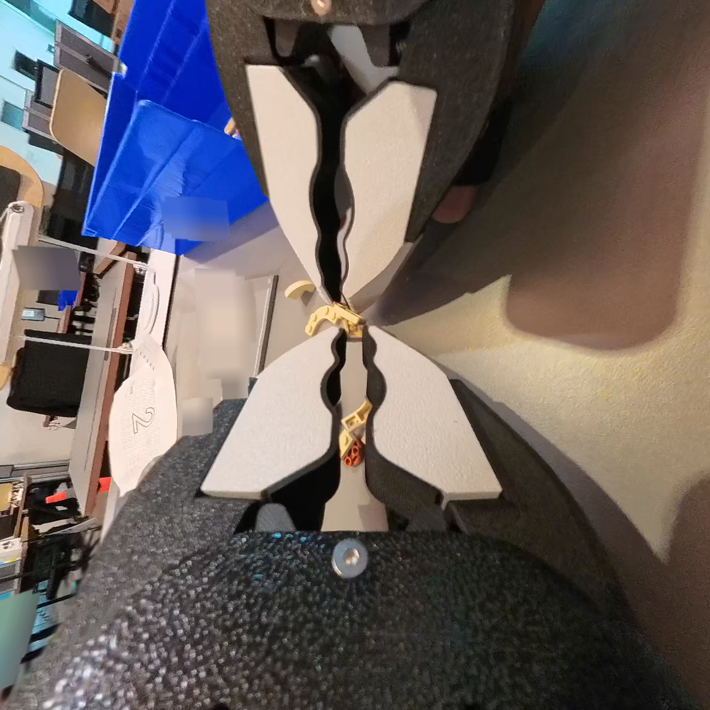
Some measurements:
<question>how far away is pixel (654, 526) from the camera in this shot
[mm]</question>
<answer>Approx. 83 millimetres</answer>
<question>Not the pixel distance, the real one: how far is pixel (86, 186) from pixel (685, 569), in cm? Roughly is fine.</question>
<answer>Approx. 271 centimetres</answer>
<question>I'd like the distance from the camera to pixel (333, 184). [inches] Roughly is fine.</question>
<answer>Approx. 5 inches</answer>
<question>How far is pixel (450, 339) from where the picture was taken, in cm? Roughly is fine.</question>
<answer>Approx. 13 centimetres</answer>
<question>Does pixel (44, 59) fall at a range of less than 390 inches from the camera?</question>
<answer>Yep</answer>
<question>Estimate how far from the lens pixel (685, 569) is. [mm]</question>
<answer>Approx. 79 millimetres</answer>
